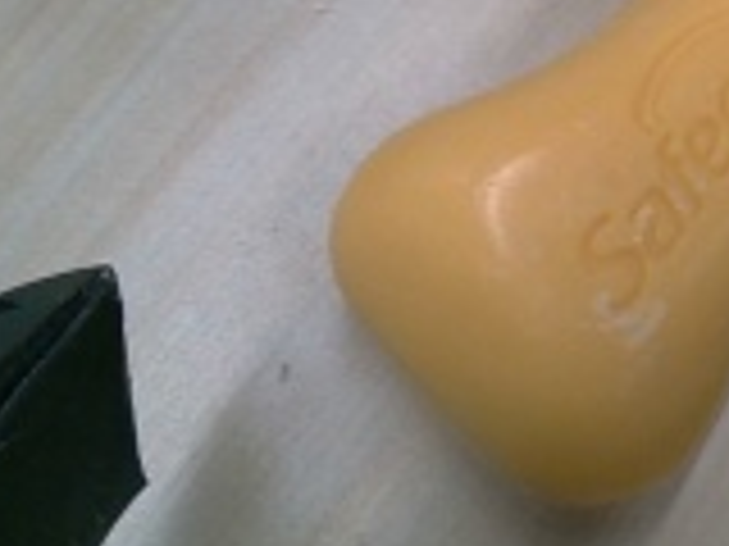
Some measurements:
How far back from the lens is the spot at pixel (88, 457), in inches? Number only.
3.4
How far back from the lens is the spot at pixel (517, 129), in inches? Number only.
4.6
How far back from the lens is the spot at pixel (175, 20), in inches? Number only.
5.8
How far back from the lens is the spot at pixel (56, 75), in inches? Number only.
5.8
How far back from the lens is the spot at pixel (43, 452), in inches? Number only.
3.1
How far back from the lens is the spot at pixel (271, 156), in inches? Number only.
5.6
